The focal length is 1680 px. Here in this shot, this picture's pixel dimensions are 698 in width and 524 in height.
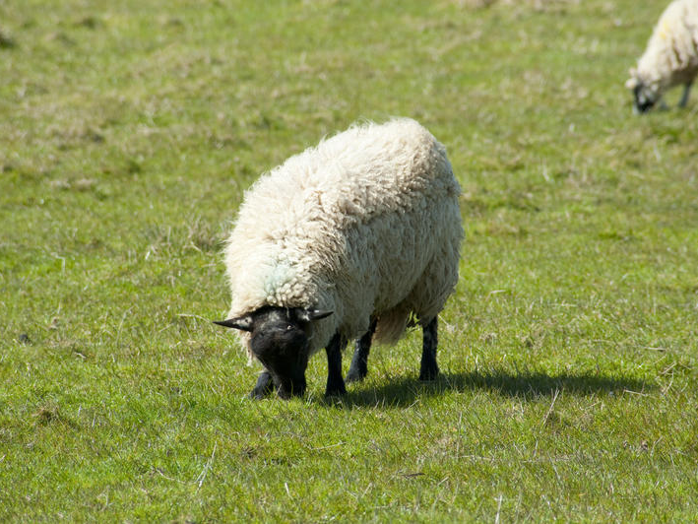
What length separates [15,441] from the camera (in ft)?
41.1

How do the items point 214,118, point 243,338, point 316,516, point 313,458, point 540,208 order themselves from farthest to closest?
point 214,118 > point 540,208 > point 243,338 > point 313,458 > point 316,516

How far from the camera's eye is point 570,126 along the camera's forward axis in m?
33.9

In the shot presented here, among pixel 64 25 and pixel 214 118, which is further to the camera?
pixel 64 25

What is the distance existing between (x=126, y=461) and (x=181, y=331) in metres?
6.06

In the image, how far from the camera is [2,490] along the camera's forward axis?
35.9 ft

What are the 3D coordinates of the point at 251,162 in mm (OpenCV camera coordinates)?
(-1735, -1779, 29845)

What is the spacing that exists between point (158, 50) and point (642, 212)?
1716 cm

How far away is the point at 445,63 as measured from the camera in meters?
41.0

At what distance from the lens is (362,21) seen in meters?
46.5

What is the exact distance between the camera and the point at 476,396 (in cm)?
1410

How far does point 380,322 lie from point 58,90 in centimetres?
2135

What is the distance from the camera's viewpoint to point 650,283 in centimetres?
2153

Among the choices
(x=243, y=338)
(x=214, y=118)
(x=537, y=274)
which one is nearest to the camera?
(x=243, y=338)

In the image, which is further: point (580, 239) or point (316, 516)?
point (580, 239)

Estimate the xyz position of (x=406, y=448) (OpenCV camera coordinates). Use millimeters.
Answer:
(417, 1361, 12234)

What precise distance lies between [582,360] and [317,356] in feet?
9.12

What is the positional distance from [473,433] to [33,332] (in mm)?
6272

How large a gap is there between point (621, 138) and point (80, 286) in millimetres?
15369

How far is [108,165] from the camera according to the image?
94.1ft

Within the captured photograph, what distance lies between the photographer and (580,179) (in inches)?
1170

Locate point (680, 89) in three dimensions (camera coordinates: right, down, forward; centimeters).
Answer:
(863, -450, 4362)
